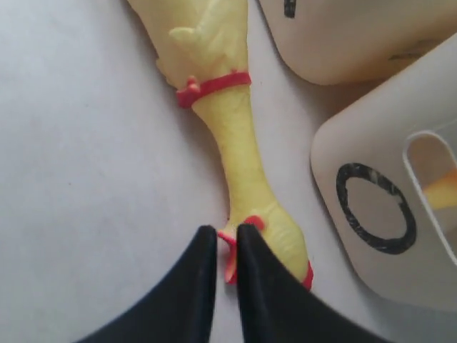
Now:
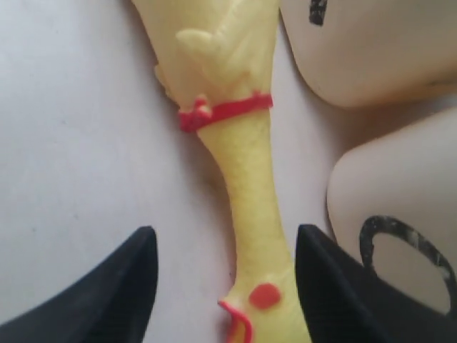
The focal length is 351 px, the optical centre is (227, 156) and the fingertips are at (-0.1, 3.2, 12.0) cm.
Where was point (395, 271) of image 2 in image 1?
[363, 207]
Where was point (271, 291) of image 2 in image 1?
[257, 222]
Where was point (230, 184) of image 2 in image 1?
[219, 143]
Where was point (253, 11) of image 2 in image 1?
[224, 9]
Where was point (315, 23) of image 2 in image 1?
[289, 16]
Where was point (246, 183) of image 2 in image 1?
[232, 141]
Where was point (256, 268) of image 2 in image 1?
[244, 204]
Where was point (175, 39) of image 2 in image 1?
[168, 36]
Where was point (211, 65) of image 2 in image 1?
[195, 51]
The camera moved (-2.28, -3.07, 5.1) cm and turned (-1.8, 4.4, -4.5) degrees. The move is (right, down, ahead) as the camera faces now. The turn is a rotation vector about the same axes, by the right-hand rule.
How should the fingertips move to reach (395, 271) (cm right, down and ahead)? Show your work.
Same point in image 1: (363, 207)
Lens distortion: small
With the camera's turn undone = (363, 207) rotated by (1.8, -4.4, 4.5) degrees = (329, 204)
Shift in y = 204 − 271 = -67 px
Pixels from centre = 204 − 156 = 48 px
Depth = (focal length × move down − pixels from centre × move ahead) ÷ shift = (351 × (-3.07) − 48 × 5.1) ÷ (-67) = (-1077.57 − 244.8) ÷ (-67) = -1322.37 ÷ (-67) = 19.7 cm
Right of the camera = (x − centre x) × depth ÷ focal length = (395 − 227) × 19.7 ÷ 351 = 9.4 cm
Down from the camera = (y − centre y) × depth ÷ focal length = (271 − 156) × 19.7 ÷ 351 = 6.5 cm
From the fingertips = (right, down, depth) − fingertips = (9.4, 6.5, 19.7) − (-0.1, 3.2, 12.0) = (9.5, 3.3, 7.7) cm
Between the fingers? no
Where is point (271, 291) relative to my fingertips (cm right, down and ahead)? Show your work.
Same point in image 1: (257, 222)
Lens distortion: small
With the camera's turn undone = (257, 222) rotated by (1.8, -4.4, 4.5) degrees = (225, 212)
Shift in y = 212 − 291 = -79 px
Pixels from centre = 212 − 156 = 56 px
Depth = (focal length × move down − pixels from centre × move ahead) ÷ shift = (351 × (-3.07) − 56 × 5.1) ÷ (-79) = (-1077.57 − 285.6) ÷ (-79) = -1363.17 ÷ (-79) = 17.3 cm
Right of the camera = (x − centre x) × depth ÷ focal length = (271 − 227) × 17.3 ÷ 351 = 2.2 cm
Down from the camera = (y − centre y) × depth ÷ focal length = (291 − 156) × 17.3 ÷ 351 = 6.7 cm
From the fingertips = (right, down, depth) − fingertips = (2.2, 6.7, 17.3) − (-0.1, 3.2, 12.0) = (2.3, 3.5, 5.3) cm
Between the fingers? no
